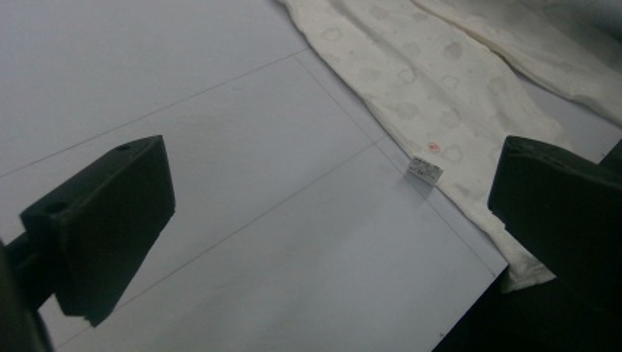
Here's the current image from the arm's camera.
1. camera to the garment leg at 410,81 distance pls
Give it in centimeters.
24
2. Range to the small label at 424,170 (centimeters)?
19
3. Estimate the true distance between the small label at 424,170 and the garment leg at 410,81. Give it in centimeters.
8
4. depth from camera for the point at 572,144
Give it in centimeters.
24
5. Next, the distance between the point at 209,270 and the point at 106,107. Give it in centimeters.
12
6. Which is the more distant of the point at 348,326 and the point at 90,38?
point at 90,38
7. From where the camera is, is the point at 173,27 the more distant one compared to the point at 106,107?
yes
